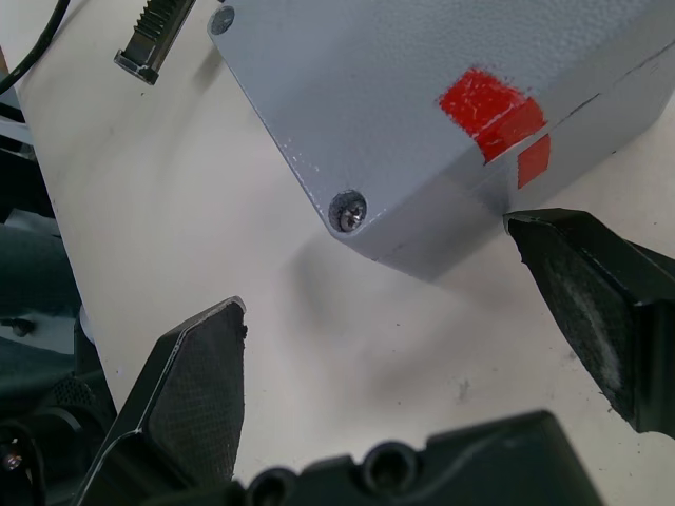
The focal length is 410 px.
> From the camera, how far is point x=335, y=287? Answer in cm. A rough figure will do. Number only.
12
> Give me the depth of the screw at pixel x=346, y=211. Answer in cm. A rough figure will do. Number only.
7
> If I'm looking through this camera, how far away is point x=499, y=341? Answer in cm. A rough figure will do. Number only.
10
> What distance separates point x=554, y=26 from the camera? Answer in cm. A rough figure will do. Number only.
6
> What's farther from the viewpoint: point x=526, y=60 or point x=661, y=219?
point x=661, y=219
> So how far away from us is point x=421, y=134 in this picture? Answer in cm. A rough figure will do. Number only.
7
